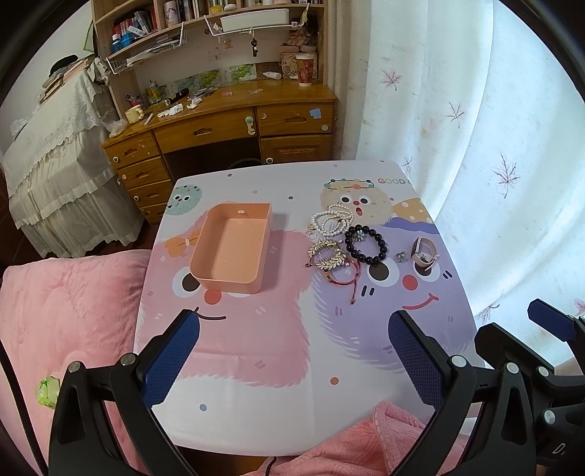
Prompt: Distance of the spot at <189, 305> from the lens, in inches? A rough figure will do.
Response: 15 in

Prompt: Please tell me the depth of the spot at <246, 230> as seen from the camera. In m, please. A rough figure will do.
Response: 0.47 m

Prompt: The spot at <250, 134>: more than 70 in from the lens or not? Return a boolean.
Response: False

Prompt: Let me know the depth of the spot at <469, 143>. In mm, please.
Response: 270 mm

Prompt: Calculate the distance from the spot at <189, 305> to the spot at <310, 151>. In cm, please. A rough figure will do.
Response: 88 cm

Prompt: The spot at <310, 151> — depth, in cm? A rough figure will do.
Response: 100 cm

